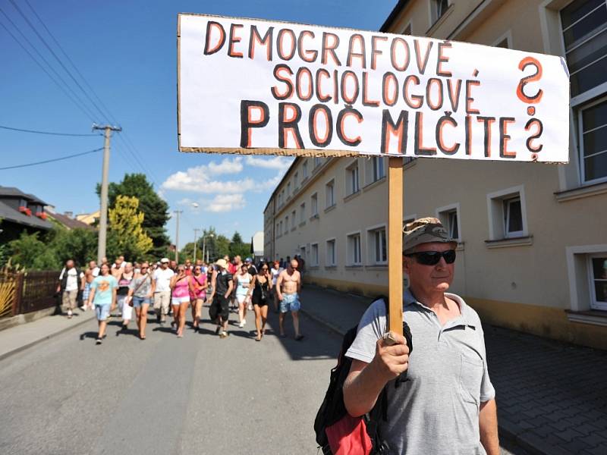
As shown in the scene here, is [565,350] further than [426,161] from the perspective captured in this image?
No

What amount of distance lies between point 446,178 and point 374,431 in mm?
9789

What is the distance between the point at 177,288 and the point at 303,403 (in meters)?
5.19

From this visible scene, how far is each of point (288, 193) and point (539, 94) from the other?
32.5 meters

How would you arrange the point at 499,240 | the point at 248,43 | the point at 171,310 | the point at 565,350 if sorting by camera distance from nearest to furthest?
the point at 248,43 < the point at 565,350 < the point at 499,240 < the point at 171,310

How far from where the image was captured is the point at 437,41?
2.07 meters

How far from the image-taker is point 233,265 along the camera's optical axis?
1410 cm

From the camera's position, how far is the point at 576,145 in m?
6.89

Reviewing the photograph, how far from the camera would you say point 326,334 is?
8.87 meters

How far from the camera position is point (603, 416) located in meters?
3.82

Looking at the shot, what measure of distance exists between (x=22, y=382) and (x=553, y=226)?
9641 mm

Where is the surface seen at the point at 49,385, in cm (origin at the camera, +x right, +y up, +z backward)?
(-370, -231, -517)

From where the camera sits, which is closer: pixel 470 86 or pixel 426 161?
pixel 470 86

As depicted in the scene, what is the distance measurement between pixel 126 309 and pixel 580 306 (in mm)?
10205

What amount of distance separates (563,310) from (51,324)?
41.9 ft

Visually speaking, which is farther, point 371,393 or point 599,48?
point 599,48

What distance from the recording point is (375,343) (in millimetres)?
1493

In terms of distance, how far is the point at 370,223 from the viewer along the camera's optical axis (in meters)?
15.4

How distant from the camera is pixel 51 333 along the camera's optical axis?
29.4 ft

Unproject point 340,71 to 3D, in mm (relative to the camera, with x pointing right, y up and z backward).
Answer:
(198, 839, -1906)

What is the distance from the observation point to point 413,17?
12000 millimetres

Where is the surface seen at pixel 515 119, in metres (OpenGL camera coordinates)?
(1.26, 0.64, -2.10)

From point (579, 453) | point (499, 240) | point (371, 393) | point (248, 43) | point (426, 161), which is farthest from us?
point (426, 161)
